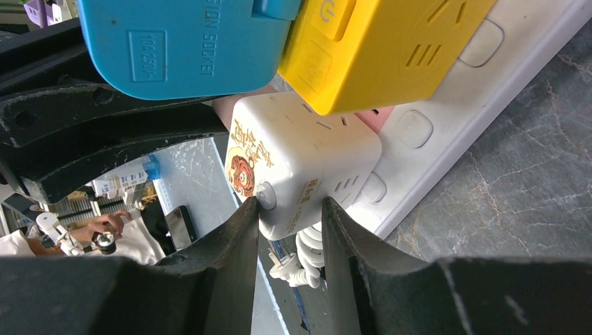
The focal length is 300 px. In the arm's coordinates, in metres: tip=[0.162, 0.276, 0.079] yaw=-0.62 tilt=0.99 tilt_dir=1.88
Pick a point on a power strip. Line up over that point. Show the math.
Power strip: pixel (432, 128)
Spot straight below the gripper: (291, 202)
Error right in the image ~ 0.044 m
Error up in the image ~ 0.039 m
Image right, in the arm's axes = (cos(yaw), sin(yaw)) = (cos(-0.62), sin(-0.62)) = (0.814, -0.581)
Image up, in the arm's axes = (-sin(yaw), cos(yaw)) = (0.581, 0.814)
Move = error right * image right + error up * image up = 0.044 * (0.814, -0.581) + 0.039 * (0.581, 0.814) = (0.058, 0.006) m
Target = tip + move = (0.162, 0.276) + (0.058, 0.006) = (0.220, 0.282) m
Length of the move = sqrt(0.058**2 + 0.006**2) = 0.058 m
Lined up to begin with (within 0.02 m)? 0.058 >= 0.02, so no
